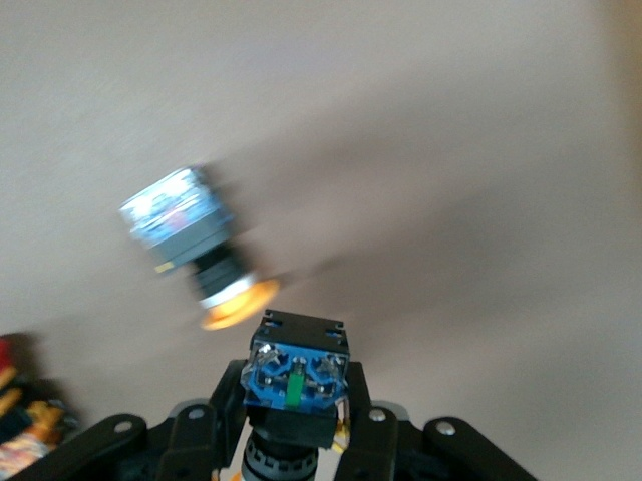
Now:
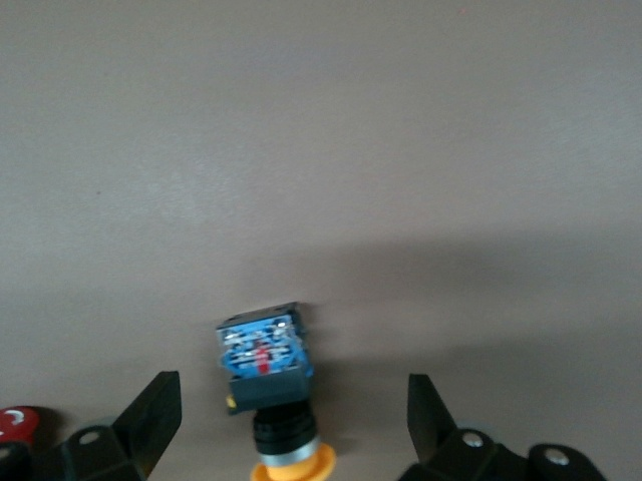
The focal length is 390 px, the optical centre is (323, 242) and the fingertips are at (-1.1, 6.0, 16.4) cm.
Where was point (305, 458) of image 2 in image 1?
[245, 290]
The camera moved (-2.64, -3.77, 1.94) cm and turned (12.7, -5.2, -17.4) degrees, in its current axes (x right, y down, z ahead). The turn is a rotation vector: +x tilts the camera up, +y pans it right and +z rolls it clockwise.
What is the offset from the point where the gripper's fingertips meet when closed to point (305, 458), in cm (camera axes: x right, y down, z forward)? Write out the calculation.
Same point in image 1: (245, 290)
Lens distortion: small
Corrected for the turn = (245, 290) rotated by (-12.7, 5.2, 17.4) degrees = (254, 357)
Parallax in y = 357 - 458 = -101 px
Pixels from centre = 357 - 242 = 115 px
Depth = (focal length * move down - pixels from centre * move ahead) / parallax = (390 * (-3.77) - 115 * 1.94) / (-101) = (-1470.3 - 223.1) / (-101) = -1693.4 / (-101) = 16.8 cm
Right of the camera: about -0.8 cm
Down from the camera: about 9.5 cm
Offset = (right, down, depth) - fingertips = (-0.8, 9.5, 16.8) - (-1.1, 6.0, 16.4) = (0.3, 3.5, 0.4) cm
Would closing now pinch that exact spot? no
